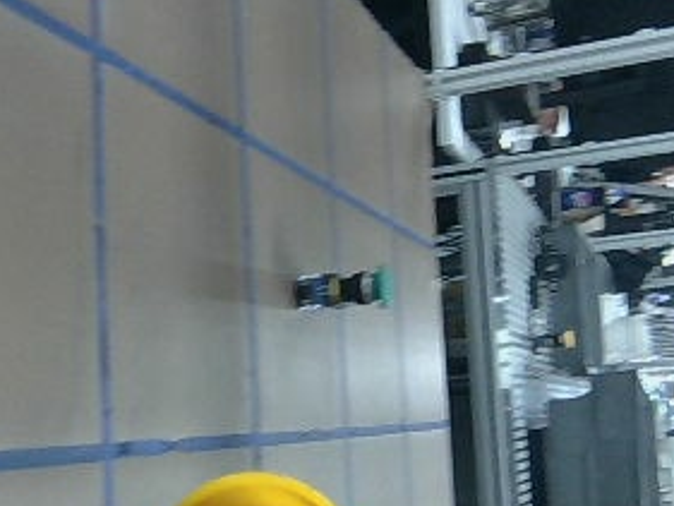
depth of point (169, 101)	77.3 cm.
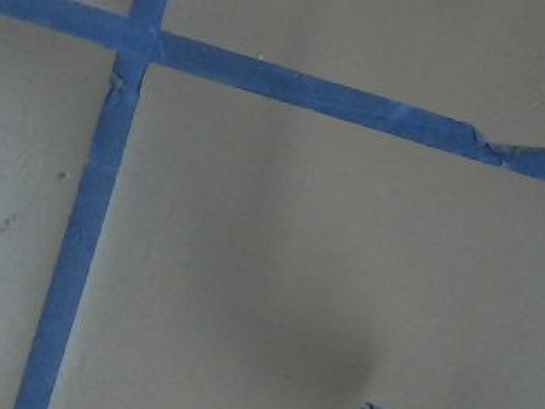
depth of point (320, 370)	24.6 cm.
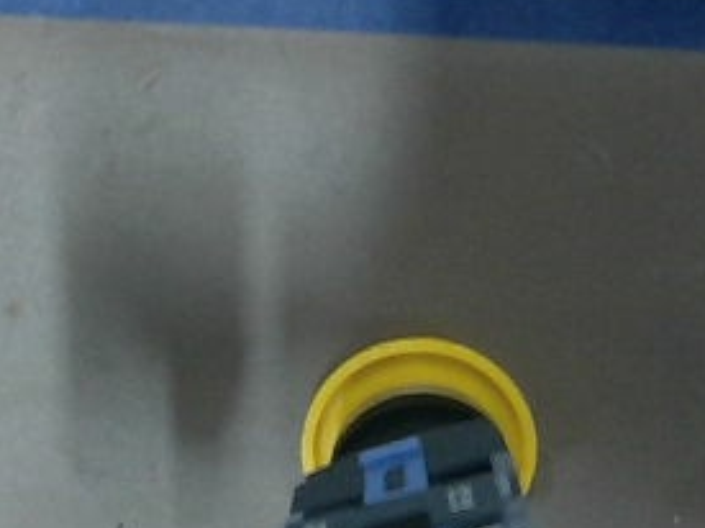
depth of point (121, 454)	20.5 cm.
